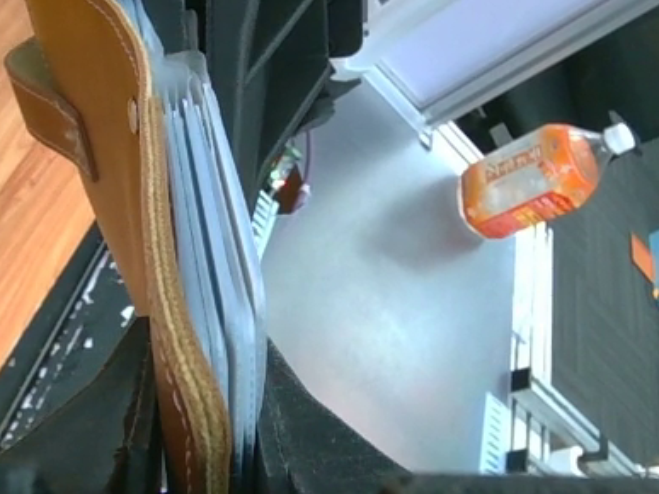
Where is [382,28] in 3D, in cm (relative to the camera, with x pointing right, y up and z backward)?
(4.3, 18.9, -64.7)

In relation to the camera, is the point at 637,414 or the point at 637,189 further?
the point at 637,189

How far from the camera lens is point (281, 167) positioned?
734mm

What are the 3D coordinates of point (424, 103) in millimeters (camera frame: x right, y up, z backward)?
(121, 189, -997)

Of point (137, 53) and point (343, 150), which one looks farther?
point (343, 150)

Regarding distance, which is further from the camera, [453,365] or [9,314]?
[453,365]

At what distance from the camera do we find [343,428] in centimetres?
9.7

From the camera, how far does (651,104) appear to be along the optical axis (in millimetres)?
2660

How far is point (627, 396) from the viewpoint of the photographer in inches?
138.98

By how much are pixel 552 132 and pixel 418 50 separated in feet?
0.620

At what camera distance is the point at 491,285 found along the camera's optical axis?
96.8cm

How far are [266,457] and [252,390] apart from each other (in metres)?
0.021

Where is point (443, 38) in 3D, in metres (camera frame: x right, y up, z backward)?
(0.135, 0.254, -0.926)

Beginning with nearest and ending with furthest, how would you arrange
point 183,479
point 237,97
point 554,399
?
point 183,479 < point 237,97 < point 554,399

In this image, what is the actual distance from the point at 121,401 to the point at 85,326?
43.0 cm

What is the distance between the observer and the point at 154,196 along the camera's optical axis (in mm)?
110

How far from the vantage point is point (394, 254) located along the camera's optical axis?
0.831 m

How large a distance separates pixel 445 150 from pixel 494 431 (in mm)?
372

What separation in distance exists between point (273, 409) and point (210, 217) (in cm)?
3.2

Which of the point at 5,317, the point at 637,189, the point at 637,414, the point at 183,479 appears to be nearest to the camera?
the point at 183,479

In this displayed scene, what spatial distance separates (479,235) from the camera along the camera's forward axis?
99.2 cm

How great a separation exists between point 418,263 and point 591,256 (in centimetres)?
320.9

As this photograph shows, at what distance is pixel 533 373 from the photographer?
91.6 cm
